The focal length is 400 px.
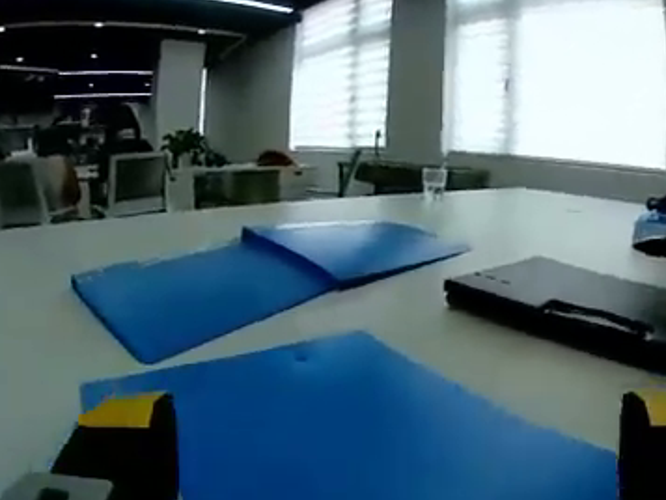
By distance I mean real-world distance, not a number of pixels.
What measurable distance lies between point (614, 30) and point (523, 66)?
29.38 inches

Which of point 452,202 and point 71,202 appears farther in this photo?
point 71,202

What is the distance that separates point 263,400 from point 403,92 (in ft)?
11.635

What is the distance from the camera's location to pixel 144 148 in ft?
8.743

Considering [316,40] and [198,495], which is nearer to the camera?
[198,495]

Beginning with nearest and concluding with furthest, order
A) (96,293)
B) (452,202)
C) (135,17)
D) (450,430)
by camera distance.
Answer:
(450,430)
(96,293)
(452,202)
(135,17)

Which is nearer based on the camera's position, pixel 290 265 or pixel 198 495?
pixel 198 495

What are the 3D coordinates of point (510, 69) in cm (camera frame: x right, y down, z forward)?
(124.5, -129.9, 241.4)

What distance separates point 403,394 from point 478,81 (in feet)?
9.793

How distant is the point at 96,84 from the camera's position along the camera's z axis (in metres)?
5.602

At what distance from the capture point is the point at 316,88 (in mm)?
4605

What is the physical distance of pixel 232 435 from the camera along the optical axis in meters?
0.213

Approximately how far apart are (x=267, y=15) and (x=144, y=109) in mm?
2762

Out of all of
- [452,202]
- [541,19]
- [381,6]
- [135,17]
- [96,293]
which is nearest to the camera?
[96,293]

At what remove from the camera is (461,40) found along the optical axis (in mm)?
2720

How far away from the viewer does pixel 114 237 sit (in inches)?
28.02

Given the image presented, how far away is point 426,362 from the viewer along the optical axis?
30.5 centimetres

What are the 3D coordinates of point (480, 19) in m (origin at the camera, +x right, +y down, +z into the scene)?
(1.093, -1.797, 2.530)

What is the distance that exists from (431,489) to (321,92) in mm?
4785

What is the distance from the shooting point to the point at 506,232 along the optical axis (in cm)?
79.7

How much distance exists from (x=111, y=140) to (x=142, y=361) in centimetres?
282.4

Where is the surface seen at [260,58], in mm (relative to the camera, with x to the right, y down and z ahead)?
(-1298, -3071, 5865)

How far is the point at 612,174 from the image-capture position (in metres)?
1.938
